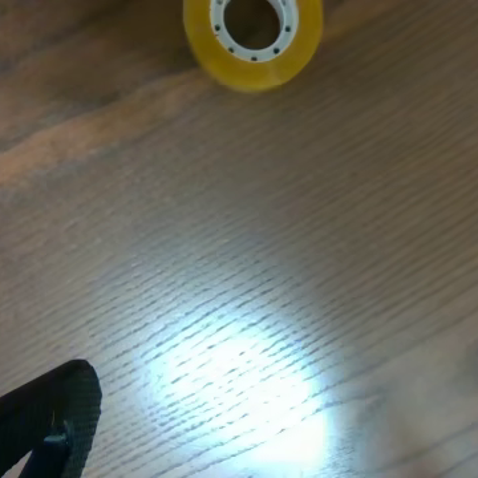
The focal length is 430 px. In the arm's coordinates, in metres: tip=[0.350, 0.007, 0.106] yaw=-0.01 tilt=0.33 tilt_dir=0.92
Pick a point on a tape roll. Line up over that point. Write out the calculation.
Tape roll: pixel (252, 71)
Spot straight below the gripper: (248, 269)
Error right in the image ≈ 0.001 m
Error up in the image ≈ 0.088 m
Image right, in the arm's axes = (cos(yaw), sin(yaw)) = (cos(-0.01), sin(-0.01)) = (1.000, -0.010)
Image up, in the arm's axes = (-sin(yaw), cos(yaw)) = (0.010, 1.000)
Move = error right · image right + error up · image up = 0.001 · (1.000, -0.010) + 0.088 · (0.010, 1.000) = (0.002, 0.088) m
New position = tip + move = (0.350, 0.007) + (0.002, 0.088) = (0.352, 0.095) m
Distance to move = √(0.002² + 0.088²) = 0.088 m
Lined up already (within 0.02 m)? 0.088 ≥ 0.02, so no
